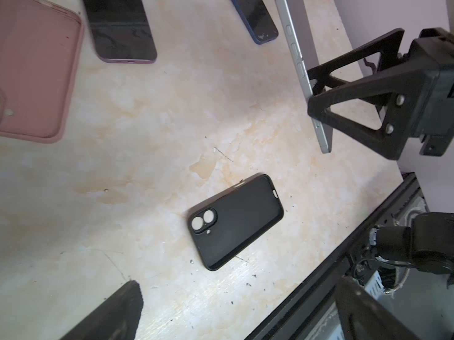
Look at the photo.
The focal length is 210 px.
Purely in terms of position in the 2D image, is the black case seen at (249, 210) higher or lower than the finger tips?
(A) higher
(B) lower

(A)

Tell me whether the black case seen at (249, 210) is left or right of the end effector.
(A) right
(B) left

(A)

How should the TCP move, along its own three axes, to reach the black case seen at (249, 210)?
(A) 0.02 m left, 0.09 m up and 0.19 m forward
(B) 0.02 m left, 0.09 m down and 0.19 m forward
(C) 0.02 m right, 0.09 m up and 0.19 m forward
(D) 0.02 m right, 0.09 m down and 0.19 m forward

(D)

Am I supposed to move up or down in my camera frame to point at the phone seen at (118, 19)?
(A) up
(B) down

(A)

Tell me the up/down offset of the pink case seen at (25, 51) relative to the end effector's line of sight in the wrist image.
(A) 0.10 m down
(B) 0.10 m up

(B)

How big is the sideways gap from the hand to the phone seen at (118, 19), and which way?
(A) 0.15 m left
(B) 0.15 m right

(A)

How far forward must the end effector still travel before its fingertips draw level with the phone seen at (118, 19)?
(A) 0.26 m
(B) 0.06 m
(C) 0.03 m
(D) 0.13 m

(A)

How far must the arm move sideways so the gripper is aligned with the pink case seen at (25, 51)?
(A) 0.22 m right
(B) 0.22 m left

(B)

